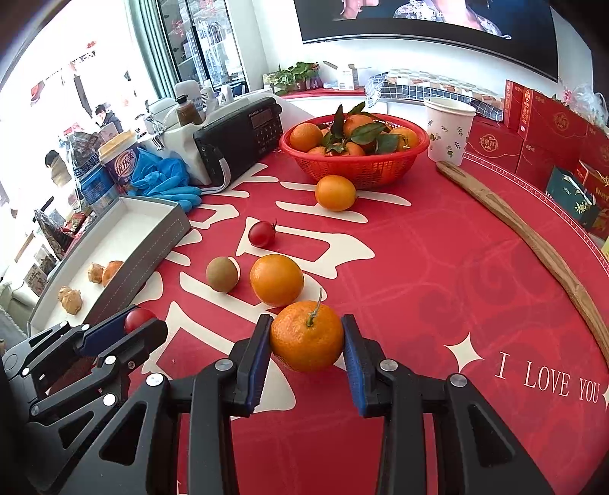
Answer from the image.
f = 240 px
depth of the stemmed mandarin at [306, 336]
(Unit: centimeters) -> about 9 centimeters
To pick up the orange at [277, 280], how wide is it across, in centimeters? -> about 3 centimeters
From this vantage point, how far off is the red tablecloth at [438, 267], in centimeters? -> about 16 centimeters
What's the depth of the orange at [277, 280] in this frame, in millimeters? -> about 140 millimeters
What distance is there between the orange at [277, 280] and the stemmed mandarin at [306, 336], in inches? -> about 2 inches
